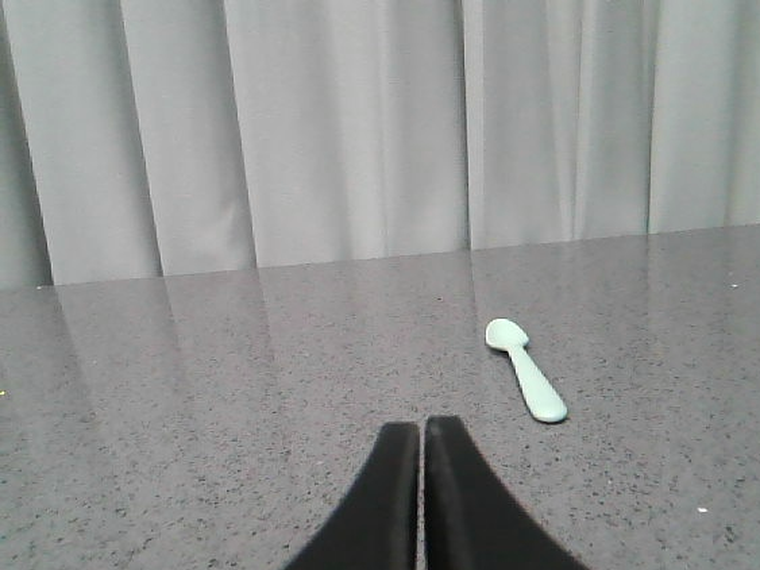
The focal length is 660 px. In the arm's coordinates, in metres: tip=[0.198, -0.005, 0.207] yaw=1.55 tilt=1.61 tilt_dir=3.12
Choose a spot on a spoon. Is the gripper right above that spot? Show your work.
Spoon: pixel (505, 337)
Spot straight below the gripper: below the image
Offset right in the image: about 0.066 m
Offset up in the image: about 0.375 m
Image right, in the arm's axes = (cos(yaw), sin(yaw)) = (cos(1.55), sin(1.55)) = (0.021, 1.000)
Image up, in the arm's axes = (-sin(yaw), cos(yaw)) = (-1.000, 0.021)
Move = offset right * image right + offset up * image up = 0.066 * (0.021, 1.000) + 0.375 * (-1.000, 0.021) = (-0.374, 0.074) m
Target = tip + move = (0.198, -0.005) + (-0.374, 0.074) = (-0.176, 0.069) m
Length of the move = sqrt((-0.374)^2 + 0.074^2) = 0.381 m
Lined up (within 0.02 m)? 0.381 >= 0.02, so no
